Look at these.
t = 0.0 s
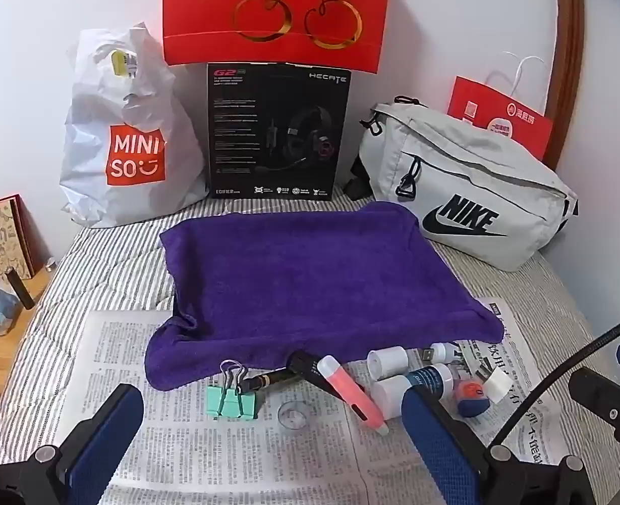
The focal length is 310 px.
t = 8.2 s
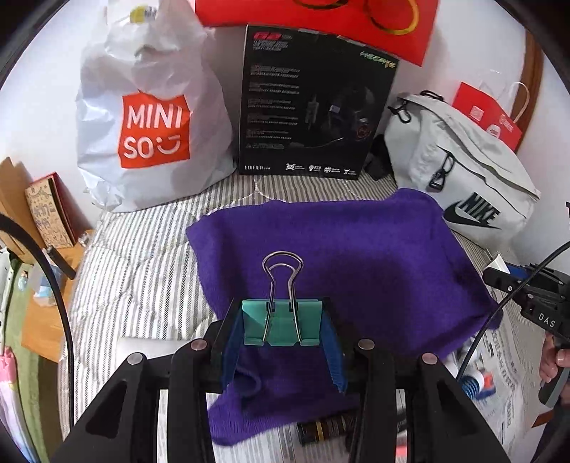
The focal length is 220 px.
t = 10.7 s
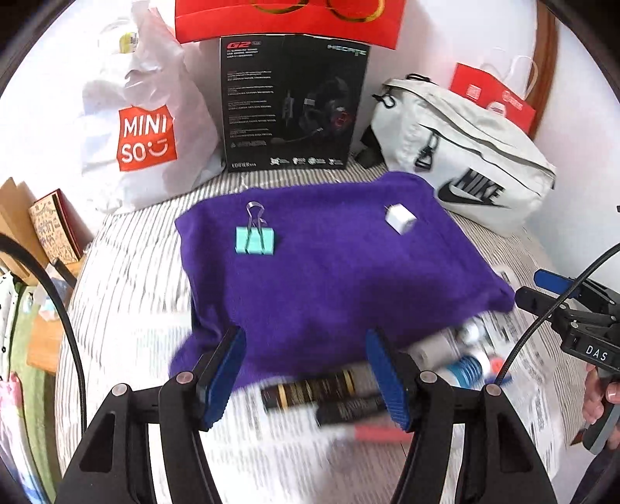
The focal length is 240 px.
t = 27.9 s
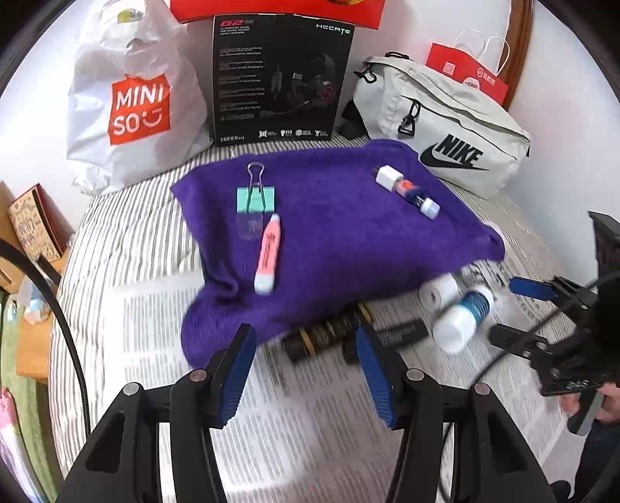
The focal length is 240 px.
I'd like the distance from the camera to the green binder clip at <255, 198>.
The camera is 24.7cm from the green binder clip at <255, 198>.

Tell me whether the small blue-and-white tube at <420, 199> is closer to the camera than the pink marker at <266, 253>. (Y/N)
N

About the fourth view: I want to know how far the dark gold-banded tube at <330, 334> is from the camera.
About 17.9cm.

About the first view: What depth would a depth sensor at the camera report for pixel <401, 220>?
The depth is 45.9cm.

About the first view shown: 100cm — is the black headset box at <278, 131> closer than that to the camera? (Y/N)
Y

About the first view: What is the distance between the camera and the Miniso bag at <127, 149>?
Somewhere near 34.7cm.

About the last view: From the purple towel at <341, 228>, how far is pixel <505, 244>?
~28.9cm

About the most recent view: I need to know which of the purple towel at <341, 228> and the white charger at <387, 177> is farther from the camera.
The white charger is more distant.

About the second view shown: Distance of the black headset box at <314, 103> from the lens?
Around 24.7cm.

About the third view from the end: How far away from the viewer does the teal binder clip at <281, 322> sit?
10.5cm.

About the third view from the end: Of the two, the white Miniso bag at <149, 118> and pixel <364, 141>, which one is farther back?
Pixel <364, 141> is deeper.

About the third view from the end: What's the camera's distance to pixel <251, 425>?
It's roughly 11.1cm from the lens.

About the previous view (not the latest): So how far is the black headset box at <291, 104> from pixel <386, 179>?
Best guess: 18.3cm.

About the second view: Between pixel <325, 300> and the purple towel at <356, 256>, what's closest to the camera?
Closer: pixel <325, 300>

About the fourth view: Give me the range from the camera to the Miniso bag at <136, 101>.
The Miniso bag at <136, 101> sits about 17.0cm away.

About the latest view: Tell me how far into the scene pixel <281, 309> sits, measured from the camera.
That's 15.8cm.

